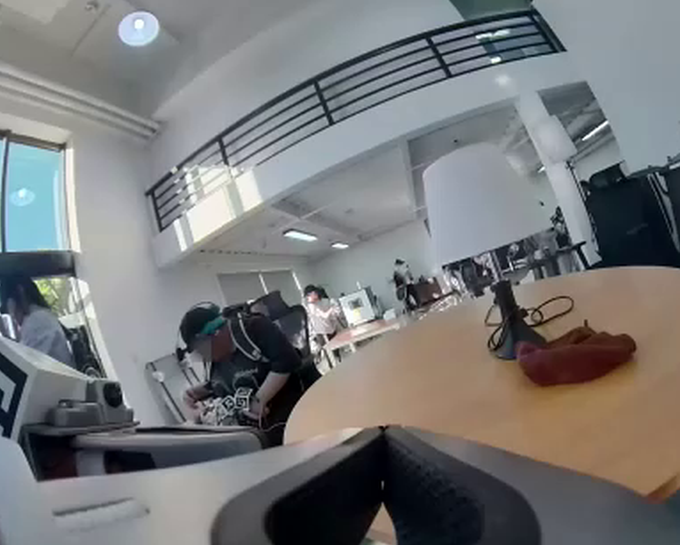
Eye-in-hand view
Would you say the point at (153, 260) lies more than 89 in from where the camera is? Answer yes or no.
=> Yes
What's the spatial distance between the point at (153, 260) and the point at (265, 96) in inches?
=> Approx. 106.4 in
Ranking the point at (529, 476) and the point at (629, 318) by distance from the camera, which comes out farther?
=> The point at (629, 318)
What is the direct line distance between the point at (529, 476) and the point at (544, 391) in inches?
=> Approx. 12.4 in
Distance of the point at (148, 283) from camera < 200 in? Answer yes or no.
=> Yes
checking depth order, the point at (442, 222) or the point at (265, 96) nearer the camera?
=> The point at (442, 222)
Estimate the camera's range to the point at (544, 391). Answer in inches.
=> Approx. 10.4 in
